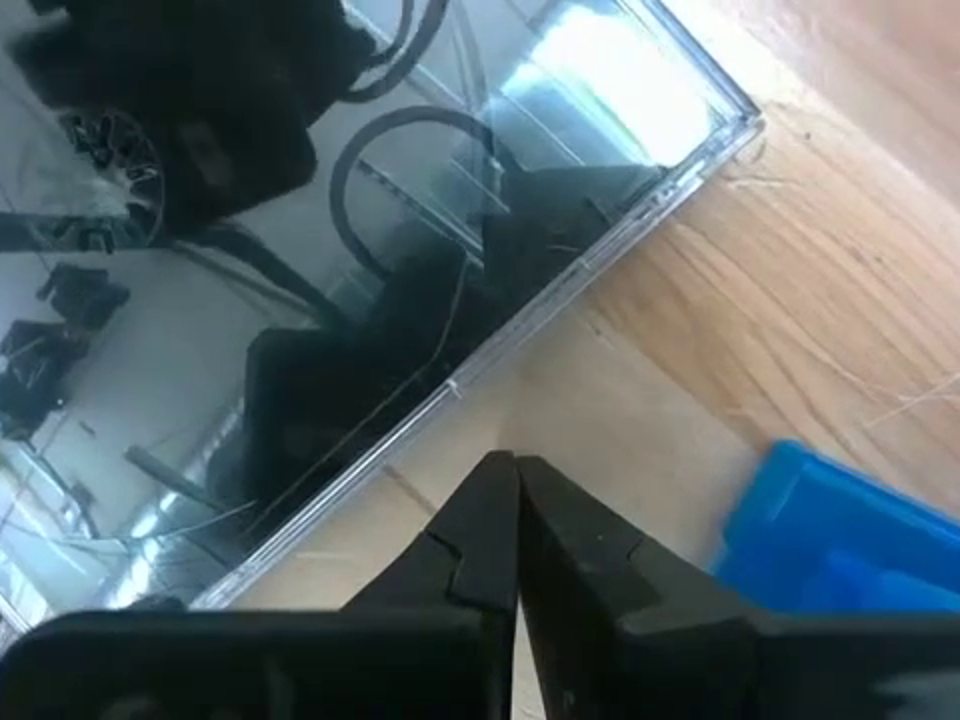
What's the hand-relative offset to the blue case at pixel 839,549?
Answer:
Go 4.5 centimetres right, 0.2 centimetres down and 1.8 centimetres back.
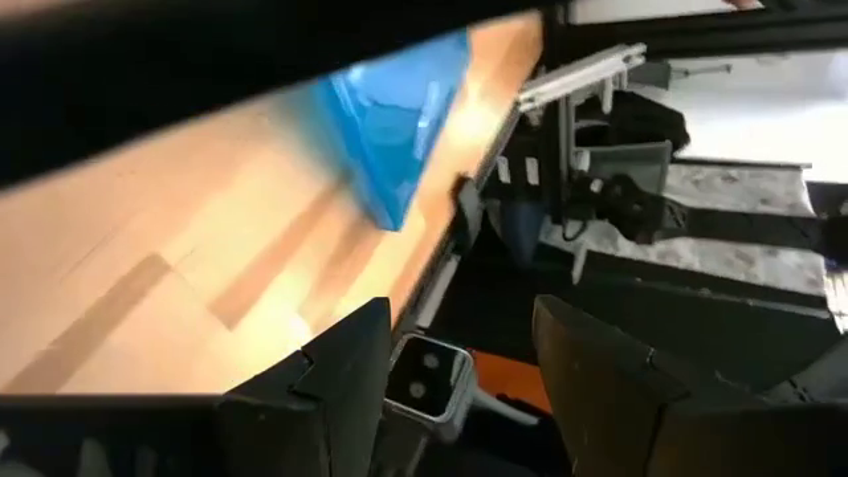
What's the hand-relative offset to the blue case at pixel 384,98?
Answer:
Go 3.2 centimetres left, 5.0 centimetres up and 12.9 centimetres forward.
